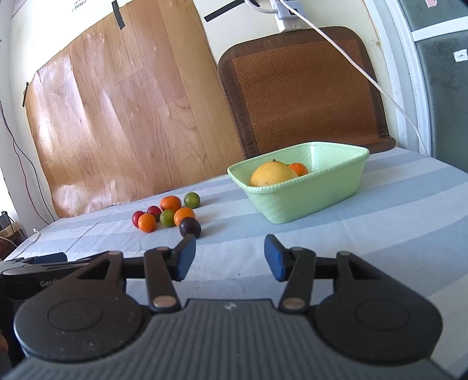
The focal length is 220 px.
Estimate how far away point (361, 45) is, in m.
0.384
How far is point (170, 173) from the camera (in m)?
0.576
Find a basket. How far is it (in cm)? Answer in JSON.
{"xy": [307, 199], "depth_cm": 22.9}
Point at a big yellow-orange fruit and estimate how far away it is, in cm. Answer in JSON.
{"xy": [273, 174], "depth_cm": 24.8}
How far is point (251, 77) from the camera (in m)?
0.443
